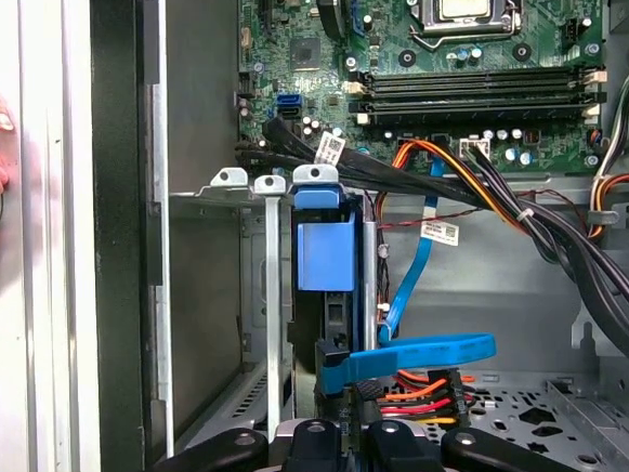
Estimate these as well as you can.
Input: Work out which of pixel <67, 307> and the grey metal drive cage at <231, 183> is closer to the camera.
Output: the grey metal drive cage at <231, 183>
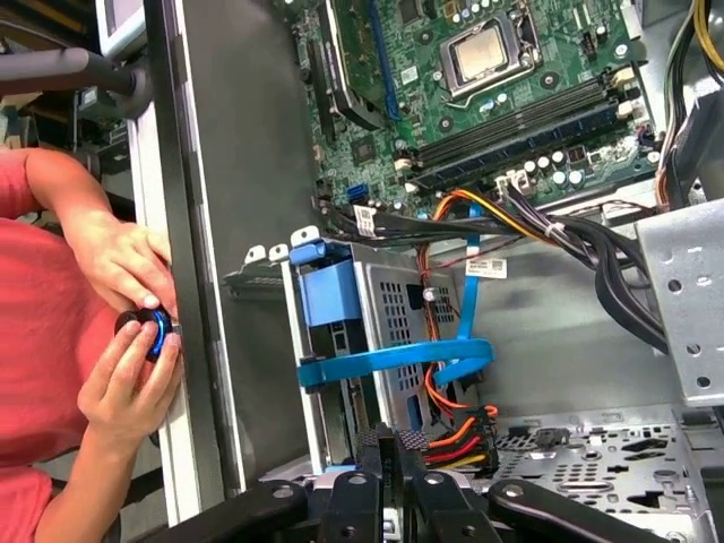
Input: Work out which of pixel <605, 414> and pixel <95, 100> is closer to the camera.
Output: pixel <605, 414>
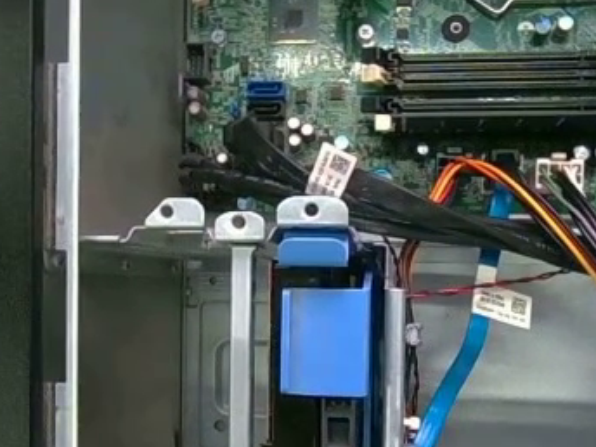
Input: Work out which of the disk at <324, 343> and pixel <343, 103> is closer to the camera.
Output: the disk at <324, 343>
